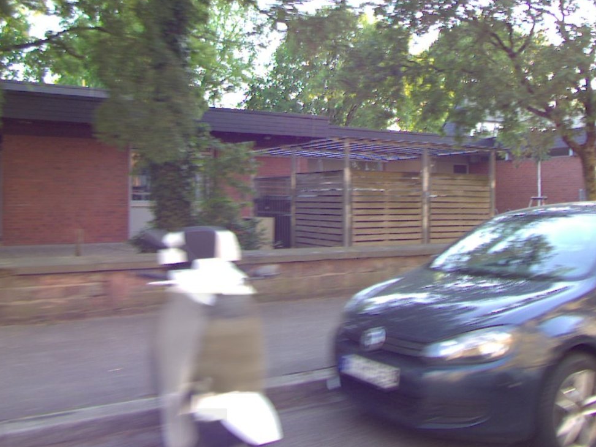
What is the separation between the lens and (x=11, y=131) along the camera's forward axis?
15599 mm

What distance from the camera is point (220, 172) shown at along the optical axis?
11296 mm

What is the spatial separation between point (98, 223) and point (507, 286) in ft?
48.7

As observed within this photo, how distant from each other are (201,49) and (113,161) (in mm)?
5119

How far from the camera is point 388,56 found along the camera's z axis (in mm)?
13255

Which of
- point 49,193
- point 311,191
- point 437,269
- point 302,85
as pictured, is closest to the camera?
point 437,269

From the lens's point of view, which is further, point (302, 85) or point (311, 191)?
point (302, 85)

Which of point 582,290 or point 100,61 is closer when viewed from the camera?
point 582,290

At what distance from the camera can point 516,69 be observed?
424 inches

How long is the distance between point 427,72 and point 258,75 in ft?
125

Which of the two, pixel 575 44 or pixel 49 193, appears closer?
pixel 575 44

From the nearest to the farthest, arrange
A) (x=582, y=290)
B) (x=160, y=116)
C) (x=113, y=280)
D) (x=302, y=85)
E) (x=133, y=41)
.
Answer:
(x=582, y=290) → (x=113, y=280) → (x=133, y=41) → (x=160, y=116) → (x=302, y=85)

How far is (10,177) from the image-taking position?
51.2 ft

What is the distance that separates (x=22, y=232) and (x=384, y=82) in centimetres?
1013

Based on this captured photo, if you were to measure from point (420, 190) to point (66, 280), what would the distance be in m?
7.90

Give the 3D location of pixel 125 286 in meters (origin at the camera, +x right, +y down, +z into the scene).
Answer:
(-1.93, 0.67, 6.70)

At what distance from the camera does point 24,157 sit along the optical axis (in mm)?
15787

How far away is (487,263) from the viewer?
4522 millimetres

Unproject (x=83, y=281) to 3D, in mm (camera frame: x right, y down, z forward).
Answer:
(-2318, 604, 6464)

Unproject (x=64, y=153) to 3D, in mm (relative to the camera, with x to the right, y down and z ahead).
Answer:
(-6467, -1862, 16319)

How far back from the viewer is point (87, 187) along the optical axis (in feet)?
54.8

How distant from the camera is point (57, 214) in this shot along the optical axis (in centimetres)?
1630

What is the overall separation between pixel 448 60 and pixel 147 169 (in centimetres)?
632
